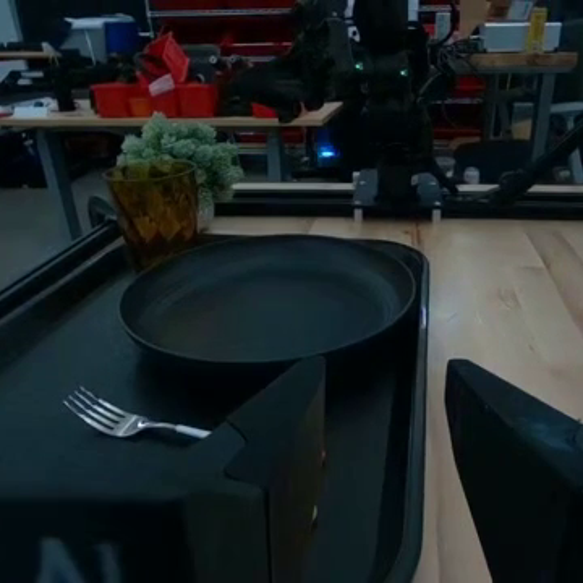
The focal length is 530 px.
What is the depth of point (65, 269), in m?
0.568
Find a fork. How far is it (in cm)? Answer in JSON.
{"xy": [125, 423], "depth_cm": 34.5}
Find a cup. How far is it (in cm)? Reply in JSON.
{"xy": [157, 206], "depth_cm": 54.4}
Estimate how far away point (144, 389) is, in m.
0.382
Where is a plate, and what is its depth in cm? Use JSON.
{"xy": [266, 300], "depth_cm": 50.2}
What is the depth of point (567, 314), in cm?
47.6
